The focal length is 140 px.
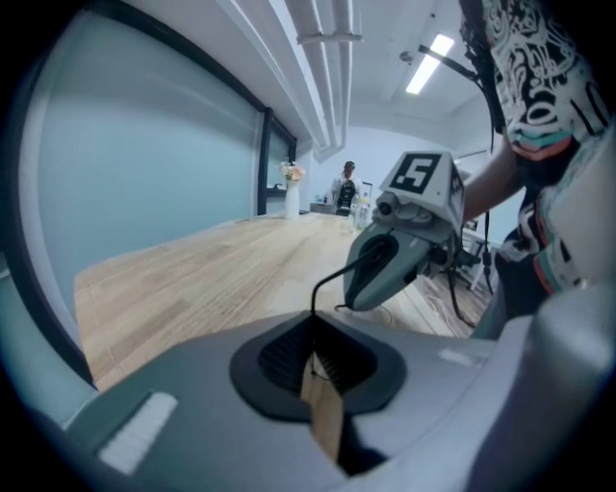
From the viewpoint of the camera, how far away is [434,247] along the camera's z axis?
136 millimetres

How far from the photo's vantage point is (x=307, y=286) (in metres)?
0.256

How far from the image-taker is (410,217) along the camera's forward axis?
5.46 inches

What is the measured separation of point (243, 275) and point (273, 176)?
186.2 centimetres

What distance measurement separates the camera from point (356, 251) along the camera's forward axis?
0.183m

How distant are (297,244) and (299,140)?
2.336 m

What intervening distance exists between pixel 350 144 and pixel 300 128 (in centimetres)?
177.0

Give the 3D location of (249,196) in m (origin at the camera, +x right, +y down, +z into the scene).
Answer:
(-0.630, -0.461, 1.397)

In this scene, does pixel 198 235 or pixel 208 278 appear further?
pixel 198 235

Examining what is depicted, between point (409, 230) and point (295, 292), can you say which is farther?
point (295, 292)

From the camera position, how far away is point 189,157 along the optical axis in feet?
2.162

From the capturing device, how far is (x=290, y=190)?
857 millimetres

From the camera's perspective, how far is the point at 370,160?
297.4 centimetres

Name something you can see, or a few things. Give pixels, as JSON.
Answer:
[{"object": "glasses", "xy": [327, 281]}]

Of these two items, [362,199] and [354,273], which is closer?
[354,273]

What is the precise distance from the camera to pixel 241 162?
115.2 cm

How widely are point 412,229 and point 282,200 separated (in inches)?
87.38

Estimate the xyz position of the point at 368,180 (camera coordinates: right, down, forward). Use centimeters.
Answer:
(131.7, -140.9, 308.4)
